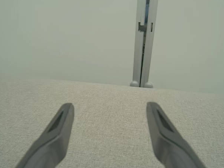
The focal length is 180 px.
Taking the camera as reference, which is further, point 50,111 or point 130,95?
point 130,95

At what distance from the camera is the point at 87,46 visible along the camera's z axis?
860 millimetres

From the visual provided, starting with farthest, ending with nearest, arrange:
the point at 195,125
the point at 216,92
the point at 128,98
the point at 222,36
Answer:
the point at 216,92 → the point at 222,36 → the point at 128,98 → the point at 195,125

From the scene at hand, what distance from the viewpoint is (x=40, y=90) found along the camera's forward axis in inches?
18.55

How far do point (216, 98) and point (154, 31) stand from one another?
0.413 metres

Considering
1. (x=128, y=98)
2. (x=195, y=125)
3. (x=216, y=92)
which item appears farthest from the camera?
(x=216, y=92)

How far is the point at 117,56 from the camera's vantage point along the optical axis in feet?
2.801

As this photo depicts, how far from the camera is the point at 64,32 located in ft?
2.802

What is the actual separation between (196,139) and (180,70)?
55.3cm

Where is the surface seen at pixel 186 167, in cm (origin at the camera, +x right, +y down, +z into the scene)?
(2.8, 3.1, 6.9)

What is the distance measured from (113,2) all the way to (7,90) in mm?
537

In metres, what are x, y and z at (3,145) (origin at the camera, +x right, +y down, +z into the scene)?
(-0.180, 0.103, 0.290)

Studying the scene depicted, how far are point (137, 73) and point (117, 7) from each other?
11.83 inches

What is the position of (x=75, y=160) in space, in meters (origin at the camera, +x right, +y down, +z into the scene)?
(-0.054, 0.113, 0.265)

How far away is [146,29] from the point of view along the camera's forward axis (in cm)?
78.9

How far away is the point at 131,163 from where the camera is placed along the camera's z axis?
0.264 m

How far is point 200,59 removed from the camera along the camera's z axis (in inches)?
30.85

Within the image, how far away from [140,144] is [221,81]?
664mm

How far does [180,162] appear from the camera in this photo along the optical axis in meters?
0.071

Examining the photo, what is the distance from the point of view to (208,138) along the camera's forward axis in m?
0.316

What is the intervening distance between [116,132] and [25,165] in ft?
0.871

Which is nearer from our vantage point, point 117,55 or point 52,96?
point 52,96

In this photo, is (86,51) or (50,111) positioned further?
(86,51)
